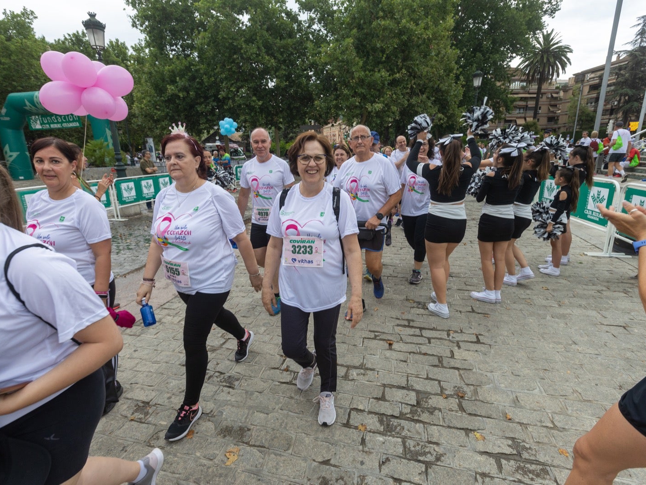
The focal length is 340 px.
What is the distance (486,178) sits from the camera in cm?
448

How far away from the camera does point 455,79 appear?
25744 mm

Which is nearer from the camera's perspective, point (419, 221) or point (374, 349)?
point (374, 349)

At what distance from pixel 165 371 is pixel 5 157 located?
25118 millimetres

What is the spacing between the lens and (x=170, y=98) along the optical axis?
812 inches

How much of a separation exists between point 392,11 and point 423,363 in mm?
20688

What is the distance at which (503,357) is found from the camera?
3489 mm

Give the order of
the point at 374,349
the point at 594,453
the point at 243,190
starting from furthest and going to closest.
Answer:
1. the point at 243,190
2. the point at 374,349
3. the point at 594,453

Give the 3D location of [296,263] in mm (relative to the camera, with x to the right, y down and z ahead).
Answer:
(-199, 154, 2497)

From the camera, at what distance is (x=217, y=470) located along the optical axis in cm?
227

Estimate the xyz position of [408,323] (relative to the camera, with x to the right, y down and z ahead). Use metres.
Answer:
(1.05, 1.00, 4.21)

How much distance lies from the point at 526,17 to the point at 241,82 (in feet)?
70.1

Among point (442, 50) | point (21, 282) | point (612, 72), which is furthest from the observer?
point (612, 72)

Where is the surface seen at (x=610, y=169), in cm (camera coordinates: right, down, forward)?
(1143, -290, 1365)

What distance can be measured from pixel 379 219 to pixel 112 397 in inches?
129

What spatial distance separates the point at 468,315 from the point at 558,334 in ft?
3.13

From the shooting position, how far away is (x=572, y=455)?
2334 mm

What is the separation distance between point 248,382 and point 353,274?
5.08 ft

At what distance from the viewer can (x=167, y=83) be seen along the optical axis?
797 inches

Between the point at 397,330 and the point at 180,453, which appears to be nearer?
the point at 180,453

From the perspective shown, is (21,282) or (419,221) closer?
(21,282)

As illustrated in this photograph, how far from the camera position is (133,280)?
5.67 meters

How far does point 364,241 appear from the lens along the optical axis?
4389mm
